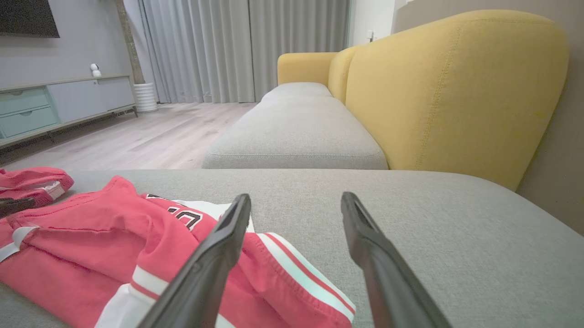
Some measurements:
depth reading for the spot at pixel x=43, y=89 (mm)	1682
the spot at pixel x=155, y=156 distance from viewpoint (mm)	1571
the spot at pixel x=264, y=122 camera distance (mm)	824
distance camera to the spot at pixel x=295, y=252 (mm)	166
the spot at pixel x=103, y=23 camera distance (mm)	2577
